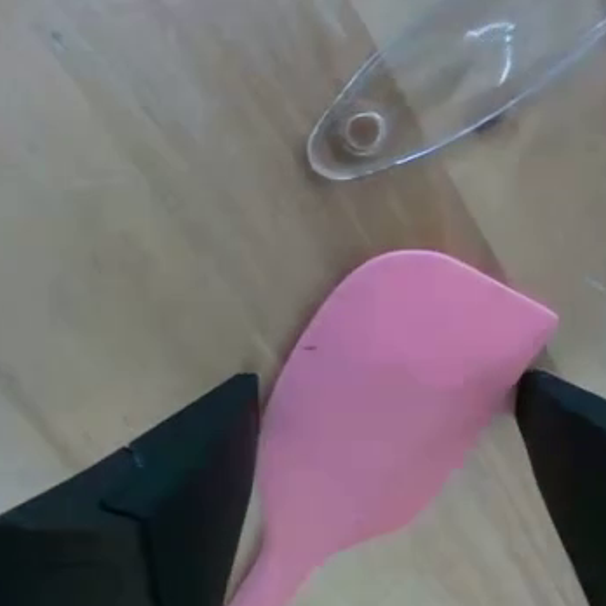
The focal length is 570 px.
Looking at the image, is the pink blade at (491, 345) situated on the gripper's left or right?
right

